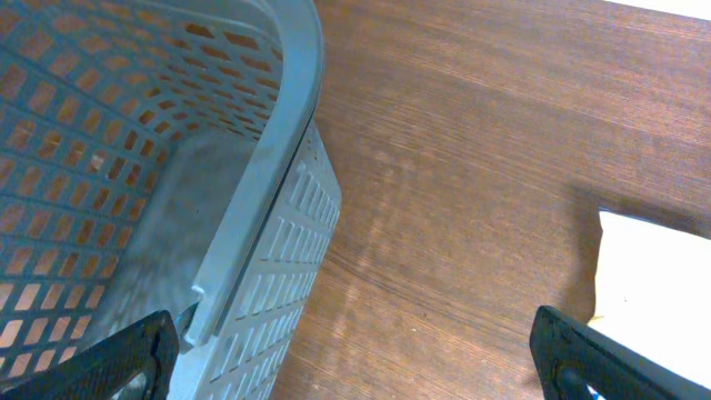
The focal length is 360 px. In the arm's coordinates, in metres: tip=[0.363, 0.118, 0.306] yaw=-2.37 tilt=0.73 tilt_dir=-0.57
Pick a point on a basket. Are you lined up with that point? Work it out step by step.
Basket: at (171, 192)
Going straight down, the gripper lands at: (409, 301)
Offset right in the image: about -0.283 m
Offset up in the image: about 0.123 m
Image right, in the arm's axes = (cos(yaw), sin(yaw)) = (cos(-2.37), sin(-2.37)) = (-0.717, -0.697)
Image up, in the arm's axes = (-sin(yaw), cos(yaw)) = (0.697, -0.717)
Move = offset right * image right + offset up * image up = -0.283 * (-0.717, -0.697) + 0.123 * (0.697, -0.717) = (0.289, 0.109) m
Target = tip + move = (0.363, 0.118) + (0.289, 0.109) = (0.652, 0.227) m
Length of the move = sqrt(0.289^2 + 0.109^2) = 0.309 m
Lined up (within 0.02 m)? 0.309 >= 0.02, so no
